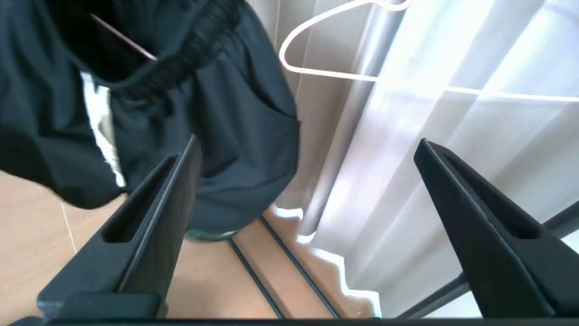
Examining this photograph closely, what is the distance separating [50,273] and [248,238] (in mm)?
702

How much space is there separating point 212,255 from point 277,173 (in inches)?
35.91

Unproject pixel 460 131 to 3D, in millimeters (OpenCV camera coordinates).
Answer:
(312, -54, 522)

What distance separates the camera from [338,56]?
72.3cm

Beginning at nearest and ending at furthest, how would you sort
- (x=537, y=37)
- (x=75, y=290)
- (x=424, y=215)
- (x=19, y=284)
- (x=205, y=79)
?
(x=75, y=290)
(x=205, y=79)
(x=537, y=37)
(x=424, y=215)
(x=19, y=284)

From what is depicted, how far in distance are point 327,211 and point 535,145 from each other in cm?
60.8

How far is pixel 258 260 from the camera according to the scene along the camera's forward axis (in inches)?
45.19

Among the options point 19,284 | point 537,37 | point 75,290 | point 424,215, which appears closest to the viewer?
point 75,290

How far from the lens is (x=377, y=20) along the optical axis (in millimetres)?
561

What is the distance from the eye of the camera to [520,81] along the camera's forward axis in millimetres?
427

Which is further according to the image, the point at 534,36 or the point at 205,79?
the point at 534,36

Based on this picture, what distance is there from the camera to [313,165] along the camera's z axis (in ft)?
3.47

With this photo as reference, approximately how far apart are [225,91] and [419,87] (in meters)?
0.43

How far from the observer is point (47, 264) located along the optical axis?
1.02 meters

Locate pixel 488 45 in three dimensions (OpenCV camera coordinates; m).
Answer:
(0.308, -0.177, 0.441)

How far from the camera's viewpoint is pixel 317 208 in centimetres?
103.8

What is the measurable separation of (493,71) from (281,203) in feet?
3.12

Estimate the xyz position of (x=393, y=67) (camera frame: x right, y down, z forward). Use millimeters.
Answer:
(207, -185, 571)

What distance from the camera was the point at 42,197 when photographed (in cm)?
118.2

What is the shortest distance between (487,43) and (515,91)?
85 mm

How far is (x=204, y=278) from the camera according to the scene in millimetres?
1069

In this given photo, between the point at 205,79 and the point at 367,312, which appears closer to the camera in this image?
the point at 205,79
